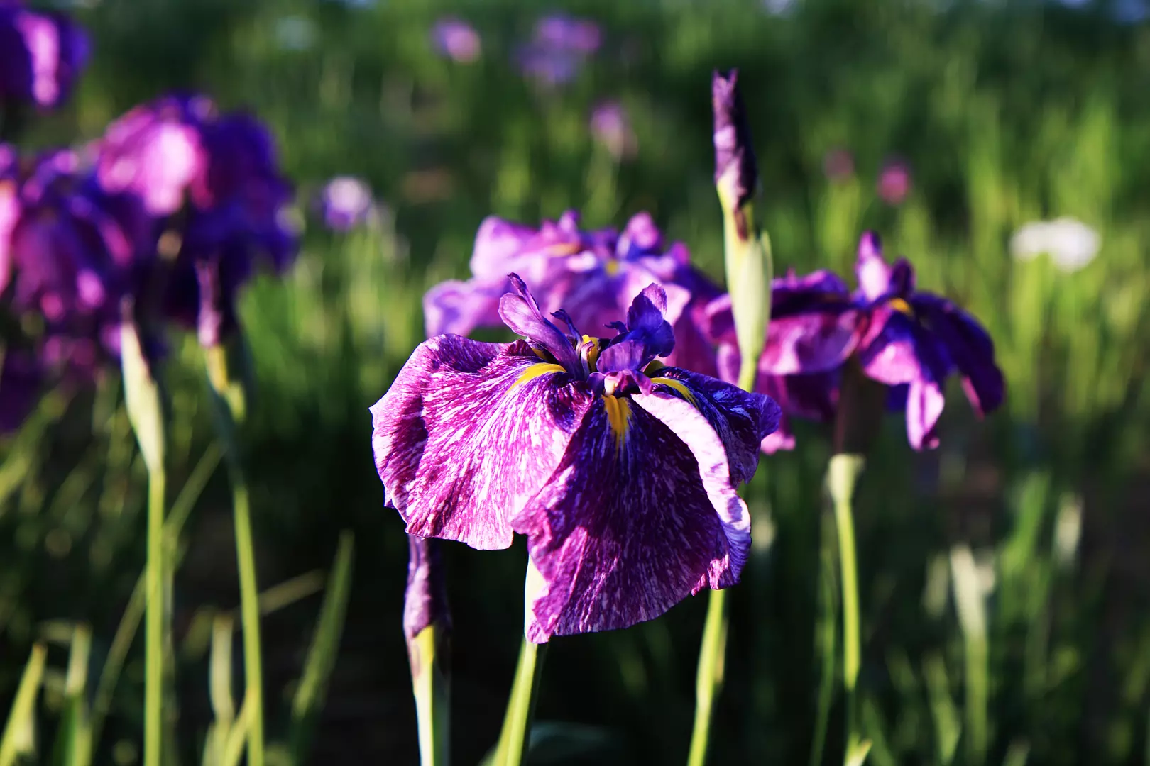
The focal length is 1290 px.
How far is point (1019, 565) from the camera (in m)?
0.920
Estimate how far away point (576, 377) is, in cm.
47.3
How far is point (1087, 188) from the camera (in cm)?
191.8
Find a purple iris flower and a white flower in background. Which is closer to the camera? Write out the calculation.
Purple iris flower: pixel (575, 461), depth ≈ 43.7 cm
White flower in background: pixel (1057, 242), depth ≈ 165.5 cm
Depths: 43.7 < 165.5
Answer: purple iris flower
